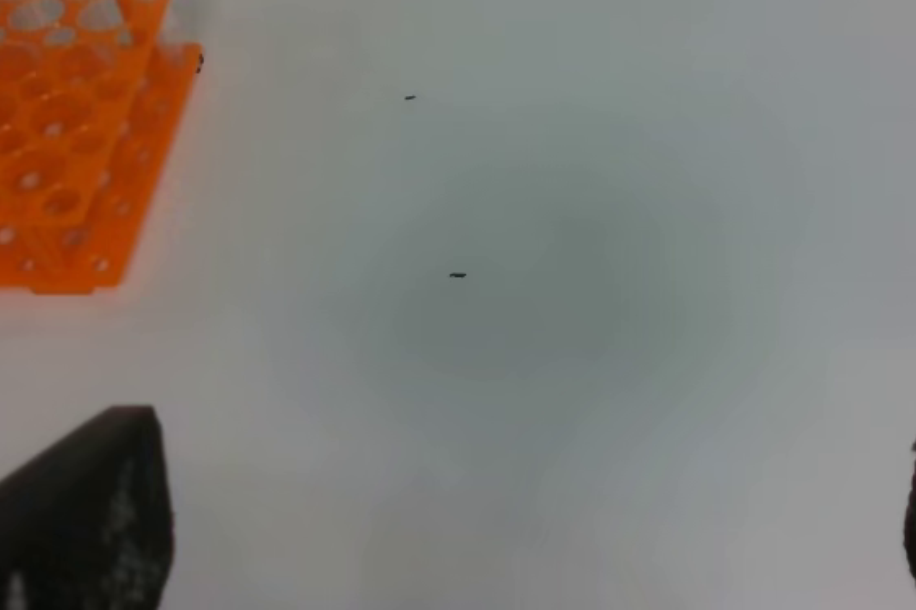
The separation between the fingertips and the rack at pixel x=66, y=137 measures 397 millimetres.
